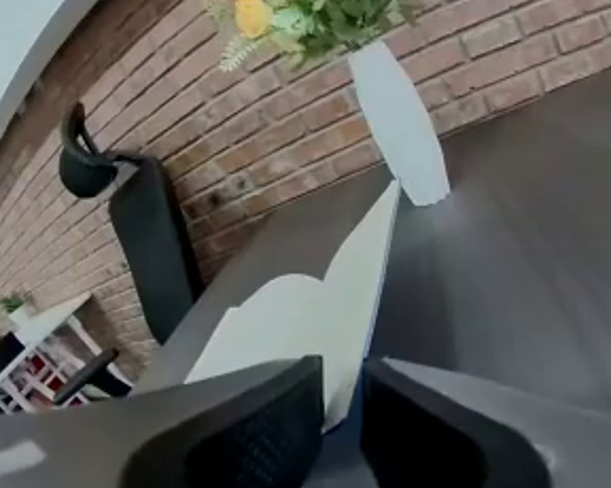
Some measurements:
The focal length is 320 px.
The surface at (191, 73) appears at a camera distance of 654mm.
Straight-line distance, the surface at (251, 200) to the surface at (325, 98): 310mm.
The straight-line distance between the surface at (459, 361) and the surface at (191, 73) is 749mm.
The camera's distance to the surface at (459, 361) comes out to 190mm.
